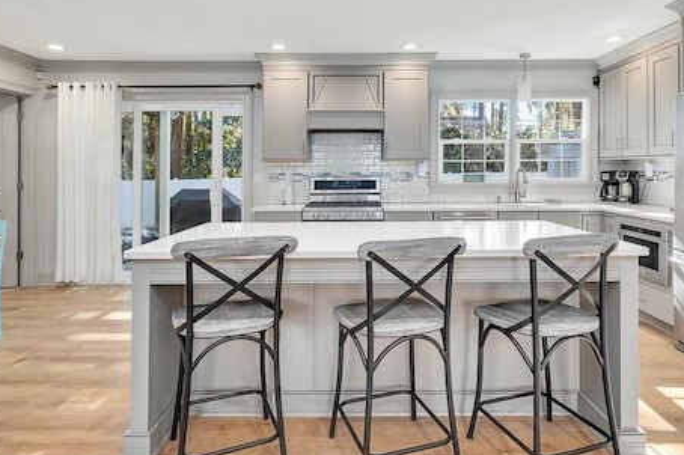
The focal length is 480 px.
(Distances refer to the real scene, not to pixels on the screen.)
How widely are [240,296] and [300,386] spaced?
0.55 metres

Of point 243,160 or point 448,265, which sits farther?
point 243,160

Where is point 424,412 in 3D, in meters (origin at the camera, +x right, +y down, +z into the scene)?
(0.42, 0.93, 2.46)

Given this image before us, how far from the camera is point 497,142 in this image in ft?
17.1

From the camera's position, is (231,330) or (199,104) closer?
(231,330)

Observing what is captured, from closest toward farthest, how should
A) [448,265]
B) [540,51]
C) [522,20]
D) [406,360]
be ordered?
[448,265], [406,360], [522,20], [540,51]

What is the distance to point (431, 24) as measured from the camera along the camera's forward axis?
3.81 m

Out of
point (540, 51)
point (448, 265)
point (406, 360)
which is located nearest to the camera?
point (448, 265)

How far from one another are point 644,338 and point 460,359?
2124 mm

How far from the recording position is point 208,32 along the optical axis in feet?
13.7

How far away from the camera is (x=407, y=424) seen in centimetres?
239

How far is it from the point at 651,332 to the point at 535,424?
2646 millimetres

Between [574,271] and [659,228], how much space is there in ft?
6.81

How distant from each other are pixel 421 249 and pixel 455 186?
362 centimetres

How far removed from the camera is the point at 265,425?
7.94 ft

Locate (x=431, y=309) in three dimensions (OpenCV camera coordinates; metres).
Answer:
(0.38, 0.34, 2.02)

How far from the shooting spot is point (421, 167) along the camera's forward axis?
5.23 meters

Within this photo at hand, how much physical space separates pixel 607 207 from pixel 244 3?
12.0 feet

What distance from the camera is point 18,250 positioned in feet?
18.2

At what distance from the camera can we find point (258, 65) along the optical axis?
5251 mm

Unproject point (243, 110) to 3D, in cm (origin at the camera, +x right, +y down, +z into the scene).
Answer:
(-108, -130, 533)

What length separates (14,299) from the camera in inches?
200

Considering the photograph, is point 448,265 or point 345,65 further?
point 345,65
